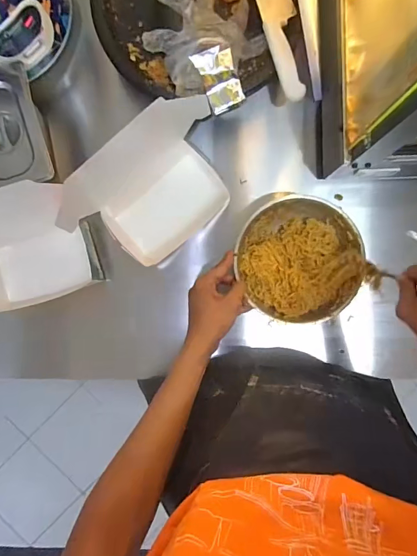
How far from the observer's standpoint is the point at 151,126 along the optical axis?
1.714 ft

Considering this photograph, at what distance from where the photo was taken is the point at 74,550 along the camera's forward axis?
1.172 feet

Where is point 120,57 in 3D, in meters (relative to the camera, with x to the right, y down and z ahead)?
(-0.140, -0.351, 0.604)

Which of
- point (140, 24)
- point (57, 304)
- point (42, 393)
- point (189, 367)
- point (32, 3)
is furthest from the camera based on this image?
point (57, 304)

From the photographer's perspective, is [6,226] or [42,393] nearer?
[6,226]

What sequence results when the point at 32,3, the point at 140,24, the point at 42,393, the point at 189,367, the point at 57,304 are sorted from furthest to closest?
the point at 57,304 → the point at 42,393 → the point at 140,24 → the point at 32,3 → the point at 189,367

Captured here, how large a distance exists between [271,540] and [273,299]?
356 mm

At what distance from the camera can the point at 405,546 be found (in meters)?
0.297

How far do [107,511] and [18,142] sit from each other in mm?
506

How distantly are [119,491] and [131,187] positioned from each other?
42.3 centimetres

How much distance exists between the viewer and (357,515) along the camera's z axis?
1.013 feet

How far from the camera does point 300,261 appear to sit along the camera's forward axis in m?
0.597

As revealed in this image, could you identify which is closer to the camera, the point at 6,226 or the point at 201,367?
the point at 201,367

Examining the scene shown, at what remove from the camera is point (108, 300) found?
2303mm

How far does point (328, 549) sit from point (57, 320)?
2.146 metres

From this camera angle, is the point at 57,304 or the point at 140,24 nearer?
the point at 140,24

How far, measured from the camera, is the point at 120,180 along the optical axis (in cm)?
57.4

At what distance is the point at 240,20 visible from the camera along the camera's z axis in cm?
60.1

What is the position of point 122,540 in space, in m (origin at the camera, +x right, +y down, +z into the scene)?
(-0.084, 0.258, 0.371)

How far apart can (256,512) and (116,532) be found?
15.9 cm

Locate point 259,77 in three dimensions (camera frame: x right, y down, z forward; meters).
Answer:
(0.083, -0.325, 0.615)

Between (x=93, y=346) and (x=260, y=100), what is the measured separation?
1.856 m

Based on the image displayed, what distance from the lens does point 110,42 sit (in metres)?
0.595
